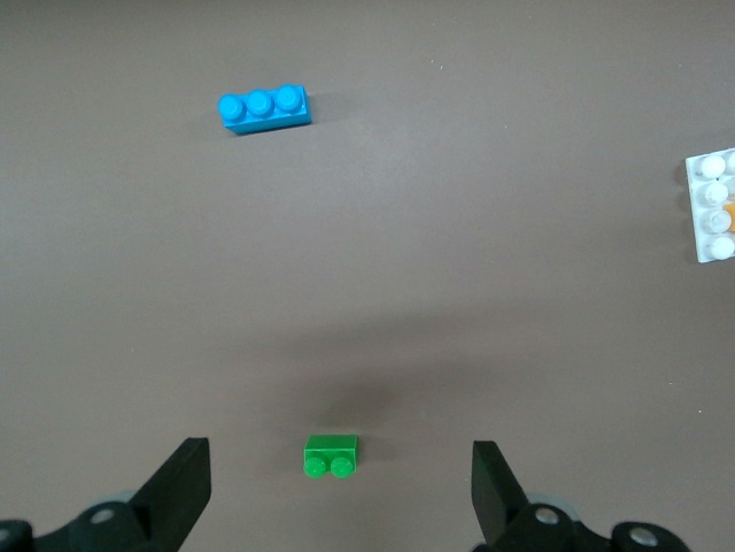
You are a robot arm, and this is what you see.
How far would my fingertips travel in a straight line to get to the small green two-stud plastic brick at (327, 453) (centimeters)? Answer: It's 39.9cm.
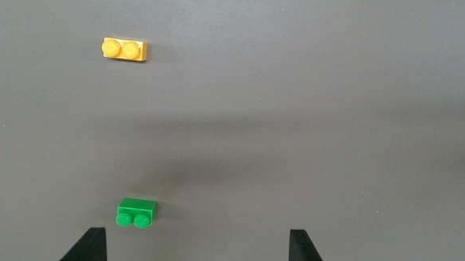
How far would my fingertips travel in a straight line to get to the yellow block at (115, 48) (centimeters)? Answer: It's 39.7cm.
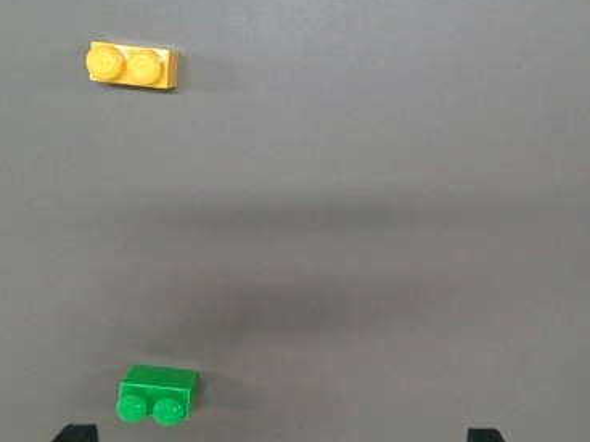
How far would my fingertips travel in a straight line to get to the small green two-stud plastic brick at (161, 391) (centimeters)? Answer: It's 42.5cm.
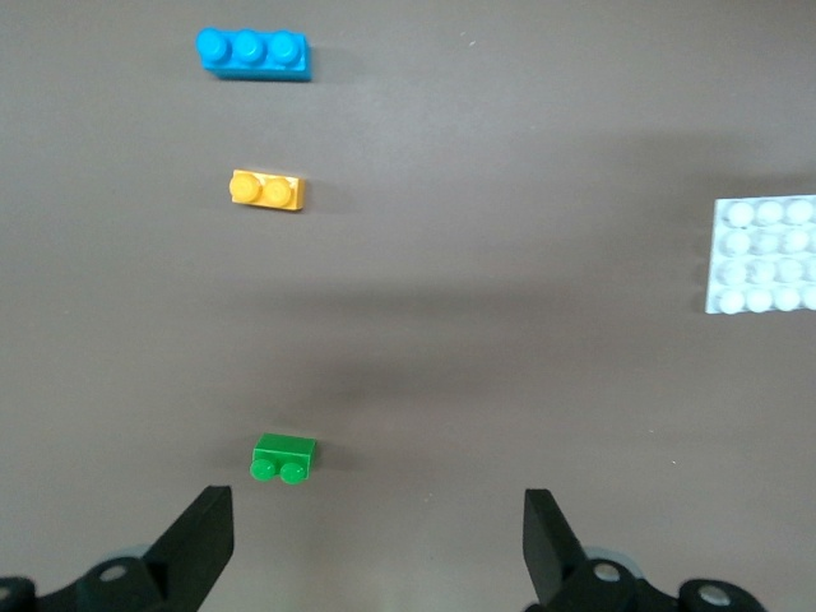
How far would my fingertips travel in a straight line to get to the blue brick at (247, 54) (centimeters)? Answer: It's 41.6cm.
